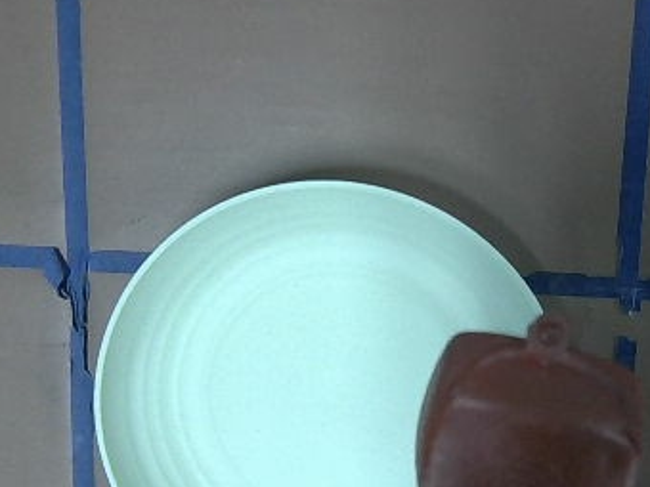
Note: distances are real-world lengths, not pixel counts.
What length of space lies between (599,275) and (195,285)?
0.172 metres

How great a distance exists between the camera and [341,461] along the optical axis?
393 millimetres

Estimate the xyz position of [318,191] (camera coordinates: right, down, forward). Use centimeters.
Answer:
(-0.2, -2.1, 35.9)

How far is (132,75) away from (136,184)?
0.150ft

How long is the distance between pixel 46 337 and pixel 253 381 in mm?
96

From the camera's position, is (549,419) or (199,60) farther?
(199,60)

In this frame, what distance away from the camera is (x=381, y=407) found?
387mm

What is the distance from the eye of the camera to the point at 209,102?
386 millimetres

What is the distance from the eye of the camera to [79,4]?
38.9 cm

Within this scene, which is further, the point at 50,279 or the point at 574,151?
the point at 50,279

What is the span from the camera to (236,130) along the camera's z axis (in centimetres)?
38.6

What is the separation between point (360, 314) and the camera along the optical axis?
0.383 metres

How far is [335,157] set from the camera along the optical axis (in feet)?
1.247

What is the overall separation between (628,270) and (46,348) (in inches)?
10.20

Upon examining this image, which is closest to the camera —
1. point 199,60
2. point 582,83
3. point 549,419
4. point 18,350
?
point 549,419

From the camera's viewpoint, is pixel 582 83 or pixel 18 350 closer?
pixel 582 83

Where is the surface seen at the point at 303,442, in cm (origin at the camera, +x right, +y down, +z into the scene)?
(-1.0, 8.8, 39.5)

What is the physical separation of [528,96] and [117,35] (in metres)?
0.174

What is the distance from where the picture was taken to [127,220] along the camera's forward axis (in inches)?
15.70

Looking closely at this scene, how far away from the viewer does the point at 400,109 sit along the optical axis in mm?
373

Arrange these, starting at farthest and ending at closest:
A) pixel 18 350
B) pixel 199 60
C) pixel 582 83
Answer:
pixel 18 350 → pixel 199 60 → pixel 582 83

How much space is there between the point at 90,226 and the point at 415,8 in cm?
16.8

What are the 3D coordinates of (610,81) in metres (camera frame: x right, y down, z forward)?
(0.117, -0.067, 0.357)
